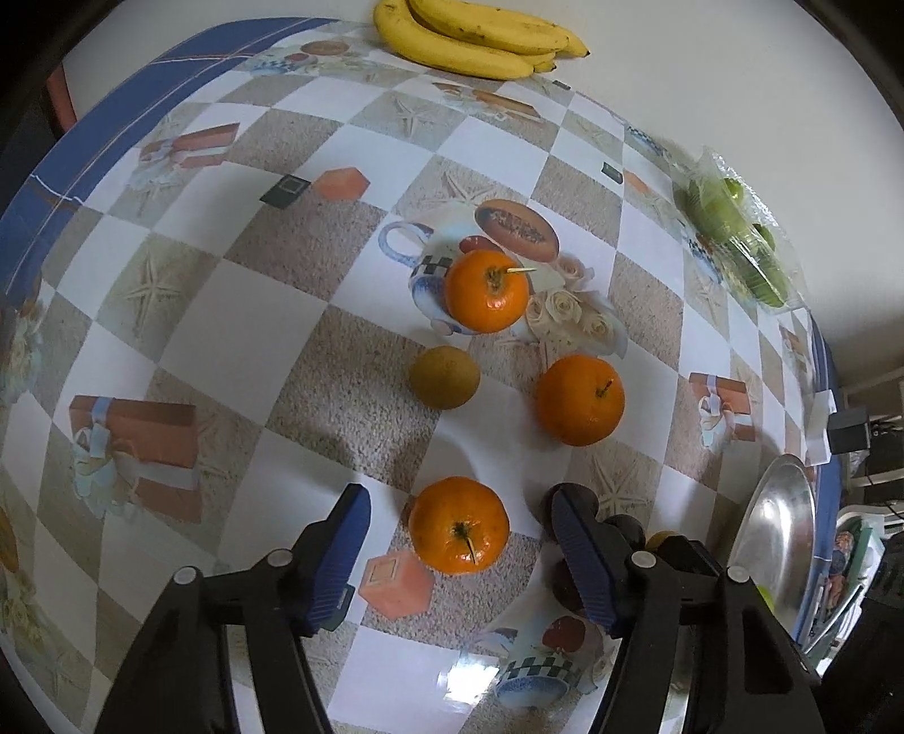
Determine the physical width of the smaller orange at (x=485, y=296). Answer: 3.6 centimeters
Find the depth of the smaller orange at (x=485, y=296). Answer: 13.5 centimeters
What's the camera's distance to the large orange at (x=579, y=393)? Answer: 13.4 centimeters
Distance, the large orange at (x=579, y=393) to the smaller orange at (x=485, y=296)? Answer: 5.4 centimeters
